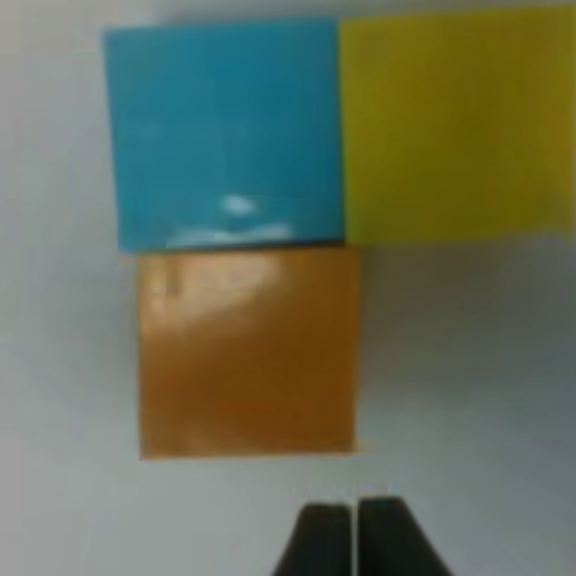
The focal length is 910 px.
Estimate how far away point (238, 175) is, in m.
0.16
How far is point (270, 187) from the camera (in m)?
0.16
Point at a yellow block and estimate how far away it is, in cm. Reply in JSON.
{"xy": [461, 99], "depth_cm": 15.5}
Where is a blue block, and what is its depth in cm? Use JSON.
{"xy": [228, 144], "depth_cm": 15.9}
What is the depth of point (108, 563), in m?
0.22
